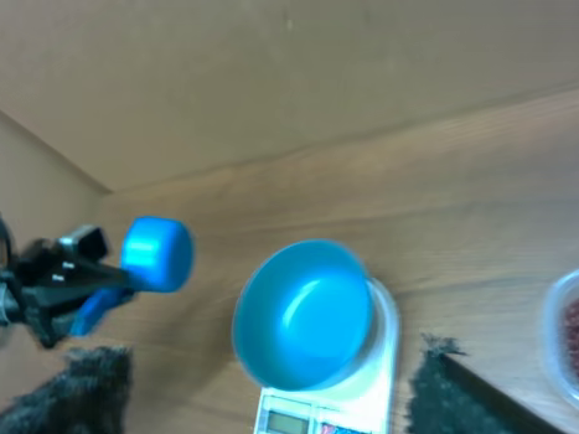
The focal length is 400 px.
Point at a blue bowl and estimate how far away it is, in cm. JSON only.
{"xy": [303, 315], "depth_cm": 49.9}
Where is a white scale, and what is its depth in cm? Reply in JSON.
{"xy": [336, 416], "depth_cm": 43.4}
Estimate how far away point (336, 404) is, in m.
0.44
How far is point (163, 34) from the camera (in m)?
0.59
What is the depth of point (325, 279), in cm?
49.8
